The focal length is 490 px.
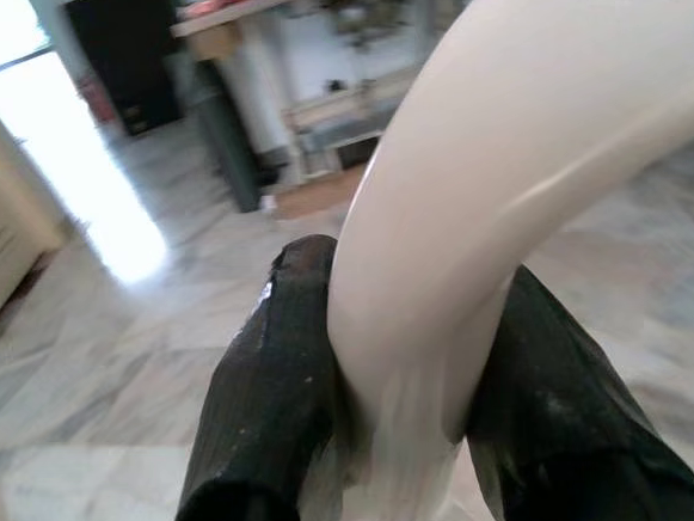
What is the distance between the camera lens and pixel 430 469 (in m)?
0.08

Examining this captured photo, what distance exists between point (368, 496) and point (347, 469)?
13 millimetres

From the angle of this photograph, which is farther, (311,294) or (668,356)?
(668,356)

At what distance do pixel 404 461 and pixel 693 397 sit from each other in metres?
0.99

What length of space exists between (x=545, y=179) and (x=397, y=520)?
0.07m

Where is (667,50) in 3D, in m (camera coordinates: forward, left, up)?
(0.059, -0.038, 0.025)

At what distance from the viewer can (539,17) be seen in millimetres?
63

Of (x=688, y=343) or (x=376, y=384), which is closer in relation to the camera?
(x=376, y=384)

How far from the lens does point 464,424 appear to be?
72 mm

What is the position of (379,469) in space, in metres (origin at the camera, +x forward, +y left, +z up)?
(0.075, -0.005, -0.032)

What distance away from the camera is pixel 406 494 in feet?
0.27

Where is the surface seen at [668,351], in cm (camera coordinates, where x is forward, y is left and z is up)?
(90.5, -59.6, -17.0)

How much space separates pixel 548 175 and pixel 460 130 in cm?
1.4

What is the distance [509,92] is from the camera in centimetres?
6.7

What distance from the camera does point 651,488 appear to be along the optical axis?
6.9 cm

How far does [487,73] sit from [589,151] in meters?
0.02

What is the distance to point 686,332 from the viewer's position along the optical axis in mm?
923

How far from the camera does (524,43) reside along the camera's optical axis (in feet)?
0.21

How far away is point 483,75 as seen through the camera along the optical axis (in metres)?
0.07

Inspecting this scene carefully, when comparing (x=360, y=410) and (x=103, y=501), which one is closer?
(x=360, y=410)

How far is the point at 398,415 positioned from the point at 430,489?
0.03 metres
